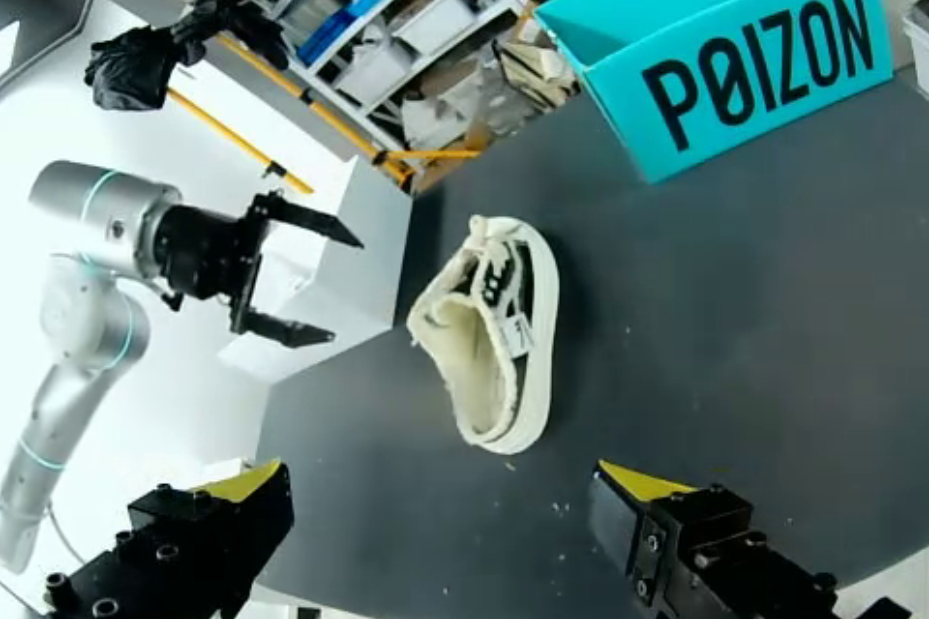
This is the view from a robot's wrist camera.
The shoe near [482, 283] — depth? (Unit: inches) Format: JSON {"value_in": 14.0}
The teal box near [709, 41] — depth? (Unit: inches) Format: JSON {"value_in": 9.2}
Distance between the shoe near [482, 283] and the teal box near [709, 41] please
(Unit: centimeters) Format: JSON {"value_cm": 31.6}
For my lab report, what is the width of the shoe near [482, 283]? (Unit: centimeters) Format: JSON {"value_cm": 13.1}
